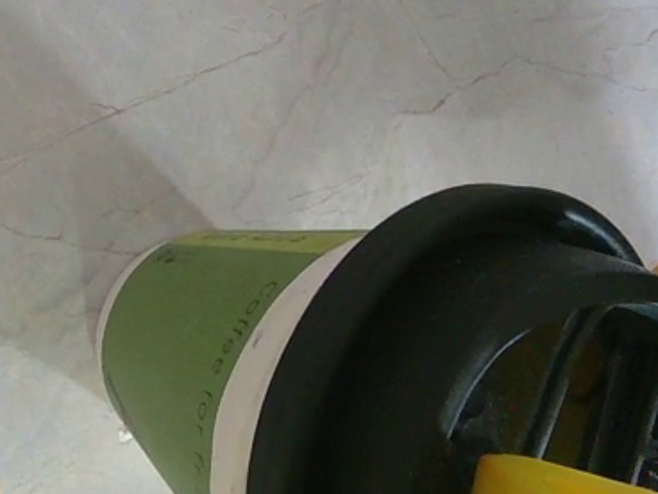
what depth is the surface at (403, 337) at
No need to be exact. Say it as you would aloud. -> ten centimetres
what is distance of the surface at (270, 333) to the camera
No need to be exact. Say it as you would aloud. -> eleven centimetres
How far off is the surface at (517, 439) from whoever took this picture? No need to be exact. Say it as you would aloud. -> ten centimetres
i need the depth for the surface at (11, 38)
No need to be exact. Say it as you would aloud. -> seventeen centimetres
